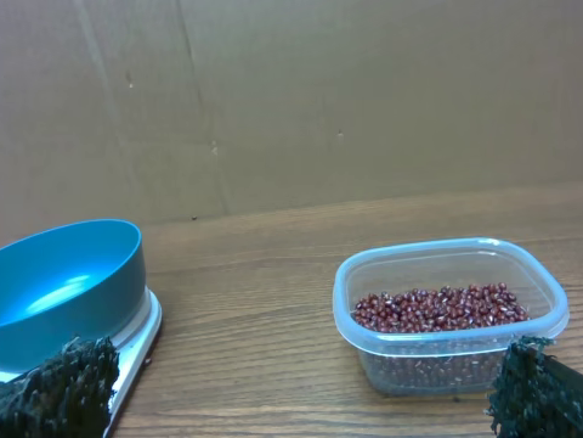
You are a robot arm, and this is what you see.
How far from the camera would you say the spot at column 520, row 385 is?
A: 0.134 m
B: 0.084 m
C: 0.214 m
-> B
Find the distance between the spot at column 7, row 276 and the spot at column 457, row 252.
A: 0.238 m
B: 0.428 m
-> B
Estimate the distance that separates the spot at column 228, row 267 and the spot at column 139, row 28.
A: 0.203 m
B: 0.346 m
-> B
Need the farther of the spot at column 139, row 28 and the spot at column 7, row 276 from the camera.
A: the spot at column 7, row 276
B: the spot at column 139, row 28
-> B
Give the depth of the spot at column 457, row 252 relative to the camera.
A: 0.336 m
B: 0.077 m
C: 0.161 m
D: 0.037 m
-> A
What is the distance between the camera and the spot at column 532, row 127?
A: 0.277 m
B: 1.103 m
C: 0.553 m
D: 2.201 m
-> C
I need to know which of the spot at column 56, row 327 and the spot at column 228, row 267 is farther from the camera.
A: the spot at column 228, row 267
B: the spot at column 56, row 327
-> A
